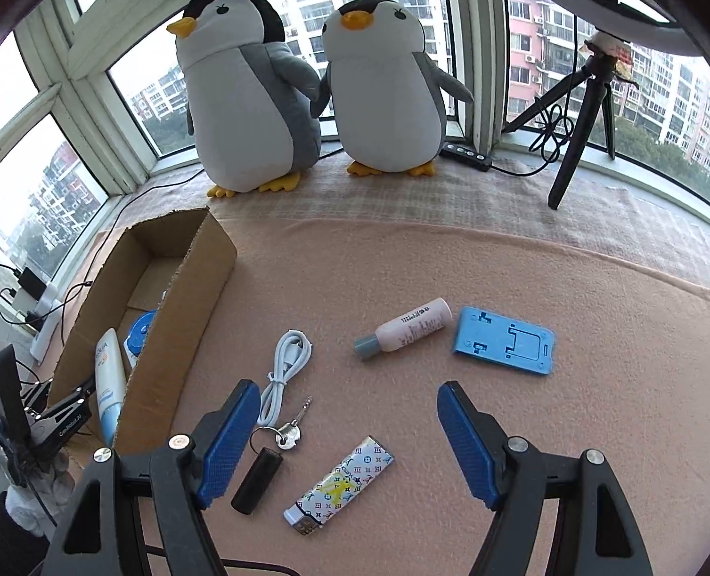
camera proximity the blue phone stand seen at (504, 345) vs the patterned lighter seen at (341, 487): the patterned lighter
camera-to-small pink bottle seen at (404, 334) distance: 193 mm
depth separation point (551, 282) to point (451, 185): 91 mm
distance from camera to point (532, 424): 154 mm
